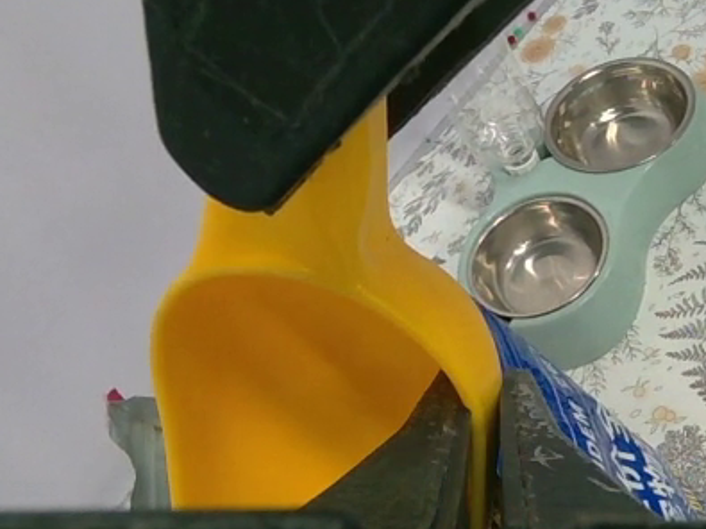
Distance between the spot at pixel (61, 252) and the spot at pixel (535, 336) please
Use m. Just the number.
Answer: 0.378
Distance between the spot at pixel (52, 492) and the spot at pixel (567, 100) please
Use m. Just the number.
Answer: 0.572
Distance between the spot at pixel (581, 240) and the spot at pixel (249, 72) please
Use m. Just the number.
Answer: 0.579
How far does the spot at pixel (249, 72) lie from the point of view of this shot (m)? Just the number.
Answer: 0.074
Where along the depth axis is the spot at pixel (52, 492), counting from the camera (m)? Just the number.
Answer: 0.722
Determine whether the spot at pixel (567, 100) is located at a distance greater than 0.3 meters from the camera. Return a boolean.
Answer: True
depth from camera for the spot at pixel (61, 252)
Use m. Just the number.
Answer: 0.655
